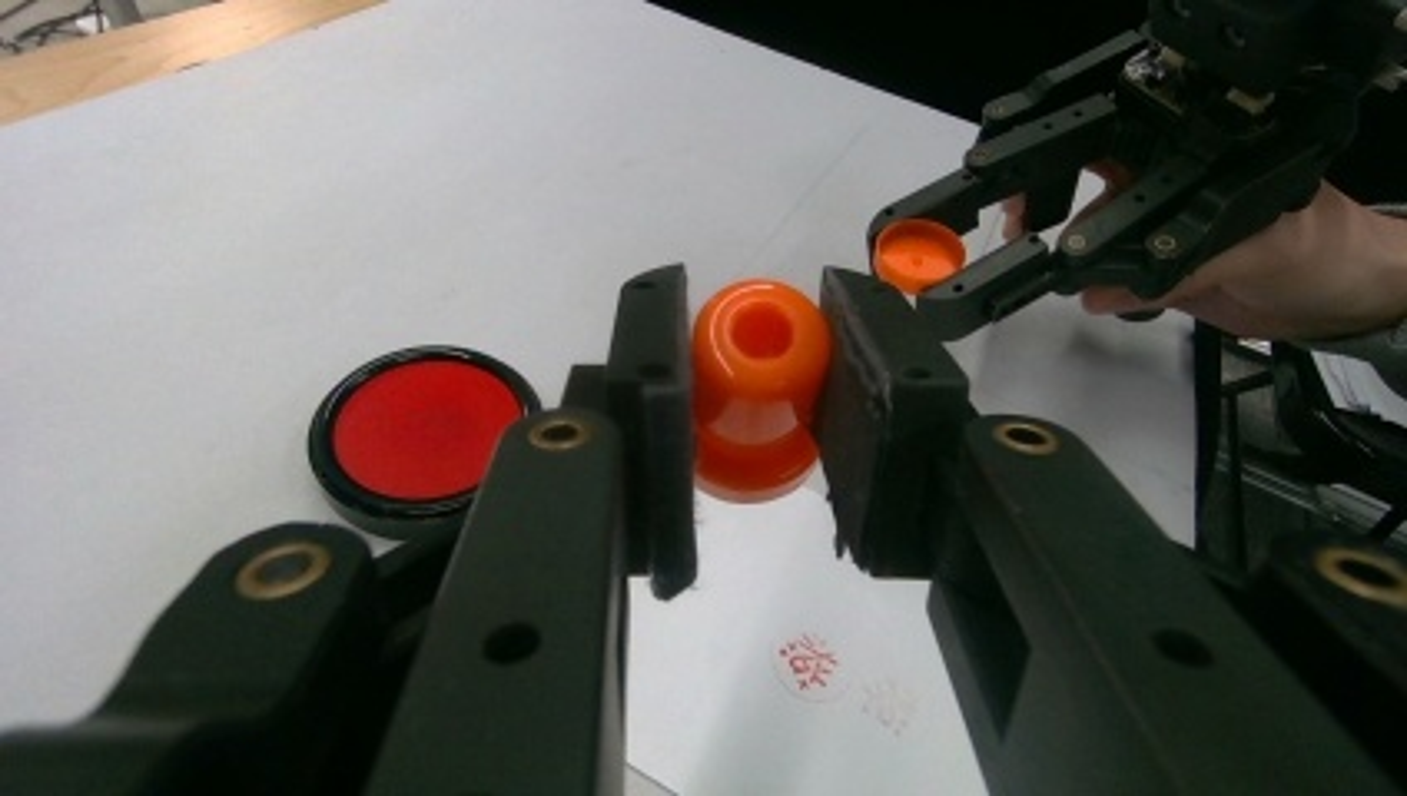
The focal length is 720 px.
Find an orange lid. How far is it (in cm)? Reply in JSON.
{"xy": [920, 253], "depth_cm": 22.2}
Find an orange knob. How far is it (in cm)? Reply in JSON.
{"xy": [758, 326], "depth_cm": 10.2}
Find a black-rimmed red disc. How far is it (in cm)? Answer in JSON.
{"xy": [413, 419], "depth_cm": 22.1}
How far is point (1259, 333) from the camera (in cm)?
26.9
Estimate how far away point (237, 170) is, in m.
0.307
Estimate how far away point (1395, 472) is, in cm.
68.8
